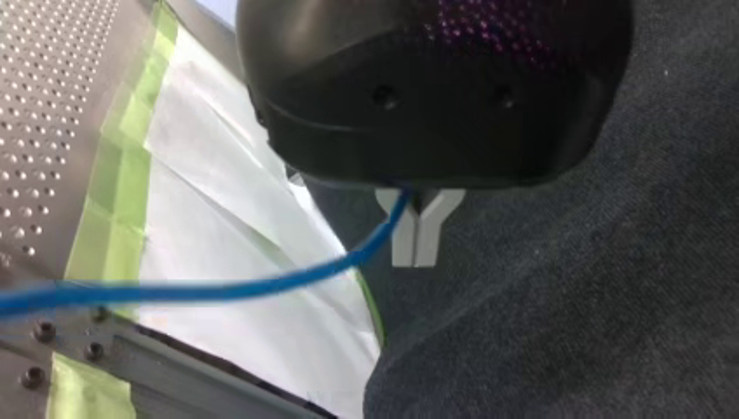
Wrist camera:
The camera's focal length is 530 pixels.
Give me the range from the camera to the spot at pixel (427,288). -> 736 mm
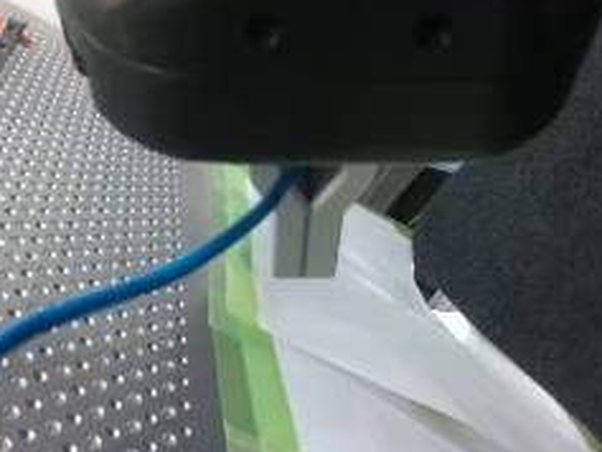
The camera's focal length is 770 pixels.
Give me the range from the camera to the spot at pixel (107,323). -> 435 mm
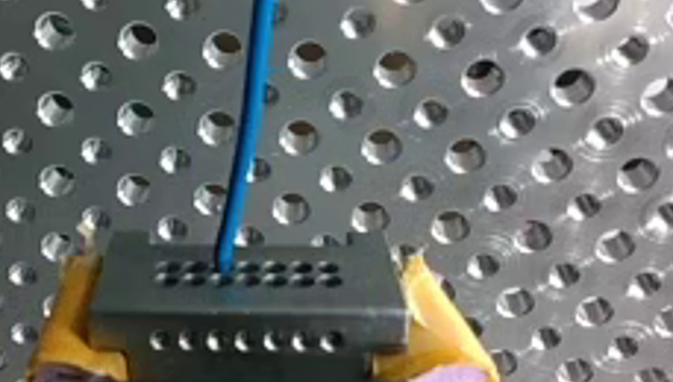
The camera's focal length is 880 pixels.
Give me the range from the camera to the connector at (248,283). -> 120 mm
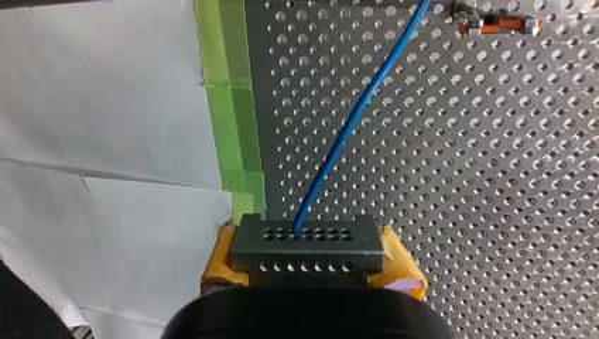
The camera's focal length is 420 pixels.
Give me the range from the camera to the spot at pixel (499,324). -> 489 mm
